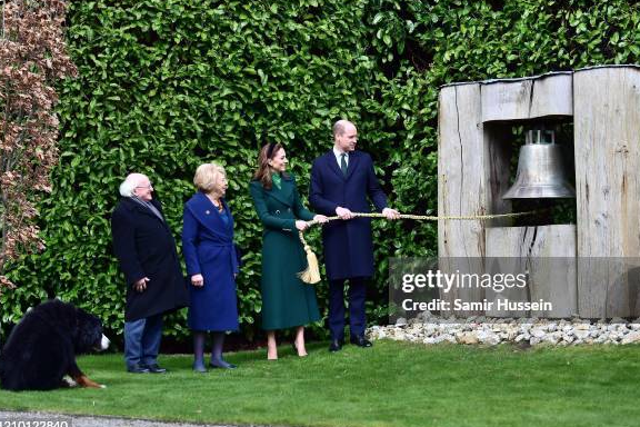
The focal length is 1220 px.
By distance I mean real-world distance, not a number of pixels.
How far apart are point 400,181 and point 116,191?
2.65 m

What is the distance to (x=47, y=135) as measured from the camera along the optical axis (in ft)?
32.2

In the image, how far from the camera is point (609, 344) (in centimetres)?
932

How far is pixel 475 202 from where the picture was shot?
10578 mm

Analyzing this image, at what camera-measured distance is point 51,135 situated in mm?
9874

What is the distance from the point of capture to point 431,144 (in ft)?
37.6

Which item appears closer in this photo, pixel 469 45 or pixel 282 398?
pixel 282 398

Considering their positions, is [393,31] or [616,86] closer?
[616,86]

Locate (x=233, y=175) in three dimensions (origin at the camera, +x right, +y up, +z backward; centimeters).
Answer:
(-79, 35, -1115)

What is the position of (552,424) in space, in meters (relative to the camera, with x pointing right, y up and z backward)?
(1.28, -1.16, -6.69)

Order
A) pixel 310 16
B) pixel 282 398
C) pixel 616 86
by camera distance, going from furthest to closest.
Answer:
pixel 310 16 > pixel 616 86 > pixel 282 398

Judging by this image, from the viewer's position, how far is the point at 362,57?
38.2 feet

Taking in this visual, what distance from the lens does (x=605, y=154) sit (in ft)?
32.2

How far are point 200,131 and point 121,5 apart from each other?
140cm

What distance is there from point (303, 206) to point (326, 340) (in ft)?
5.60

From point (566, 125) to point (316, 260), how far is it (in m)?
2.72

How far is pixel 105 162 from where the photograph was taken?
10911 mm

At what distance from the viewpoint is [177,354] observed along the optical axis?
38.1 ft

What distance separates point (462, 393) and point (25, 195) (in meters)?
4.08

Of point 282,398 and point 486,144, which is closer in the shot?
point 282,398

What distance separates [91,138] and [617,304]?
15.8 feet

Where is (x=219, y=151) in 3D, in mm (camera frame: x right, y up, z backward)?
(-928, 569, -11257)

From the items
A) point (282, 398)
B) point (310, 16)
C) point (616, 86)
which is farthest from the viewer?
point (310, 16)
